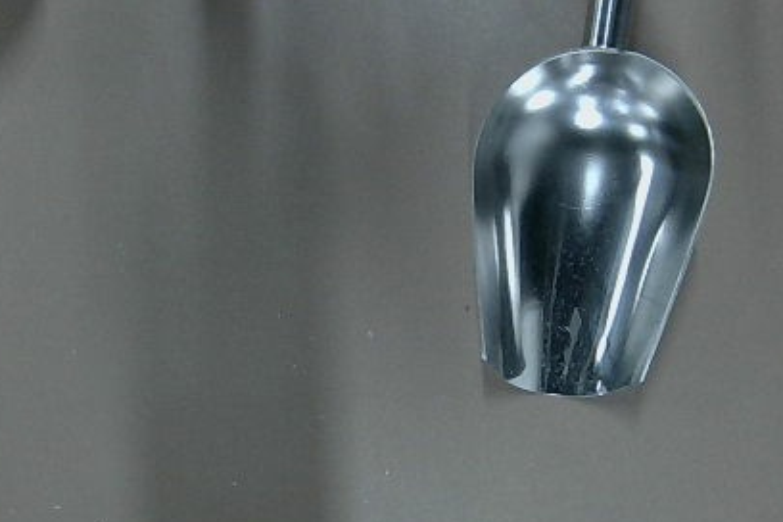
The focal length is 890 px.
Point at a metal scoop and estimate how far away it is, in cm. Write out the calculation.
Location: (593, 148)
Edges: (488, 118), (705, 118)
Apparent size = 705 - 488 = 217 px
Actual size ≈ 8.5 cm
Distance = focal length × actual size / apparent size = 890 × 8.5 / 217 = 34.9 cm
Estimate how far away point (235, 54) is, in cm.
41.5
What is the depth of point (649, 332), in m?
0.368
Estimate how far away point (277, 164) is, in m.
0.411
